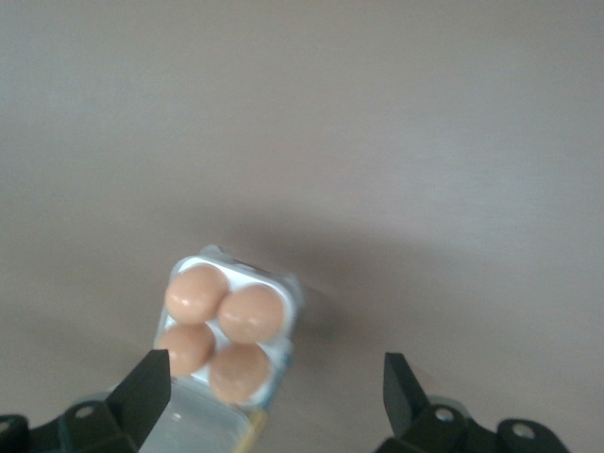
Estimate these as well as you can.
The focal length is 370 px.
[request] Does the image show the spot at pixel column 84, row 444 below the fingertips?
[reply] yes
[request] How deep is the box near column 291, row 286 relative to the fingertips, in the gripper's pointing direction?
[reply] about 12.1 cm
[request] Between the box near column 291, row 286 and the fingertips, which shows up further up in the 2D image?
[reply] the box near column 291, row 286
